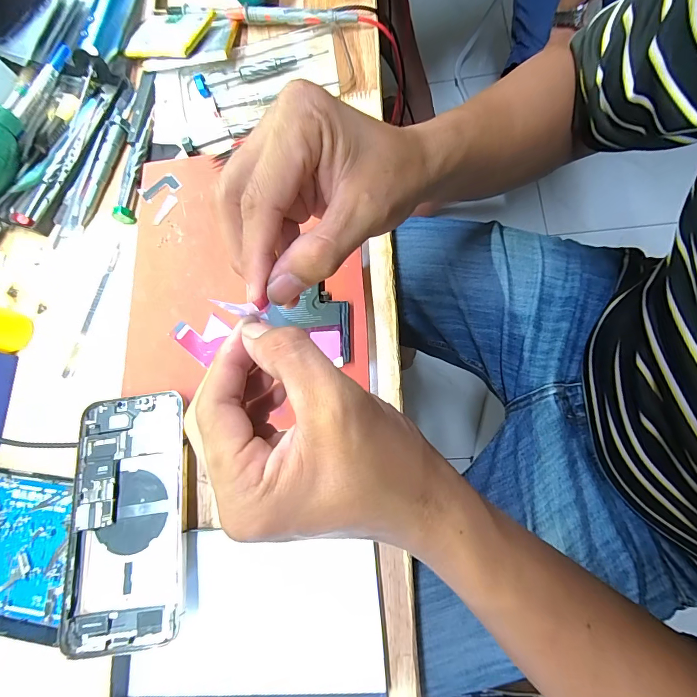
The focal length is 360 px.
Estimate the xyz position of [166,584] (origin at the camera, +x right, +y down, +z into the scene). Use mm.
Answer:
(-117, 152, 229)

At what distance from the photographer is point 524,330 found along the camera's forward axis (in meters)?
0.410

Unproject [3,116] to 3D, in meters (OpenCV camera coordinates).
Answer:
(-0.307, -0.207, 0.318)

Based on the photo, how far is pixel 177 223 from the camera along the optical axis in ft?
1.016

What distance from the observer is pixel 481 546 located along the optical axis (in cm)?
14.7

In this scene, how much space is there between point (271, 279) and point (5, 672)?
13.62 inches

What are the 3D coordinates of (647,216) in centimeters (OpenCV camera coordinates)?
(82.7, -36.4, 98.8)

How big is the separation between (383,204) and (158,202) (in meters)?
0.250

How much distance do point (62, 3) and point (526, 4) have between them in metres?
0.731

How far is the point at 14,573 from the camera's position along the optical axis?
256mm

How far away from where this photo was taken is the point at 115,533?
0.794ft

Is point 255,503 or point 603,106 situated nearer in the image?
point 255,503

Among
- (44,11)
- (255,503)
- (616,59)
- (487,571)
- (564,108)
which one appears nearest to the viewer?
(255,503)

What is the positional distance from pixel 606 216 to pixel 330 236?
116.4 cm

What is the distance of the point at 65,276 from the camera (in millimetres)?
322

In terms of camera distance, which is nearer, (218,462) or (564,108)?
(218,462)

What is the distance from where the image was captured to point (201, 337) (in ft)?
0.925

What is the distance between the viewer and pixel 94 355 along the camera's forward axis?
0.296m

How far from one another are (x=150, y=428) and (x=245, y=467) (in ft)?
0.547

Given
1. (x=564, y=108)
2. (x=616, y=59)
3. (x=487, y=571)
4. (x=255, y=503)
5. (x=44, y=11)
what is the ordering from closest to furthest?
1. (x=255, y=503)
2. (x=487, y=571)
3. (x=616, y=59)
4. (x=564, y=108)
5. (x=44, y=11)

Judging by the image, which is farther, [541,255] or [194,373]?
[541,255]

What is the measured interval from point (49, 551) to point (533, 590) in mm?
316

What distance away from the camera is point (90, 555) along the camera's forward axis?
0.781 ft
